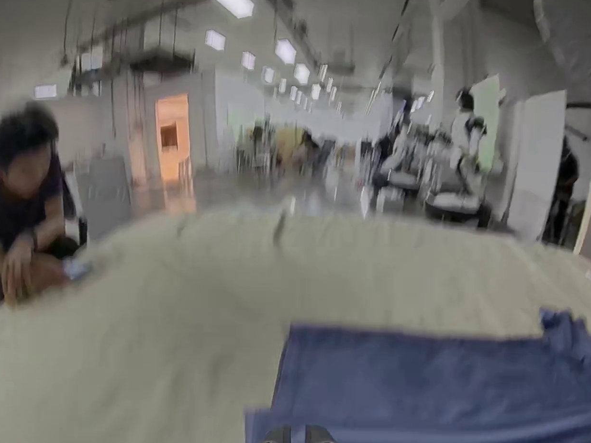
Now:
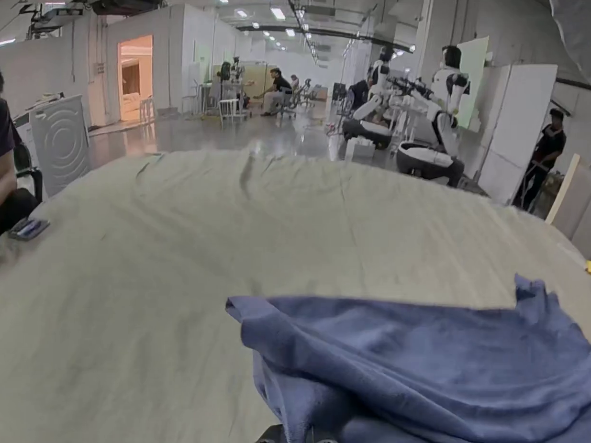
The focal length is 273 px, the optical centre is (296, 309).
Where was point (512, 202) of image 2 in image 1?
[541, 237]
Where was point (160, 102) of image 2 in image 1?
[197, 161]
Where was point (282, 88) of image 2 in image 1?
[311, 146]
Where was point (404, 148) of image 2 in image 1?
[433, 195]
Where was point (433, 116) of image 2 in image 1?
[456, 161]
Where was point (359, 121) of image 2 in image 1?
[387, 174]
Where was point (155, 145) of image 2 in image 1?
[194, 201]
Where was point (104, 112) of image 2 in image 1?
[144, 168]
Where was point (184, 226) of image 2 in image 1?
[221, 275]
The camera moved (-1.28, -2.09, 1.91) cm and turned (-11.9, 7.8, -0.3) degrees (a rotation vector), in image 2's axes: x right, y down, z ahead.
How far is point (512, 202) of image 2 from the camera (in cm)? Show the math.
In image 1: (541, 237)
Lens distortion: too large to triangulate
Depth by eye ≈ 206.9 cm
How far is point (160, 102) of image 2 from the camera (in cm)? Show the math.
In image 1: (197, 161)
Lens distortion: too large to triangulate
Depth by eye ≈ 464.8 cm
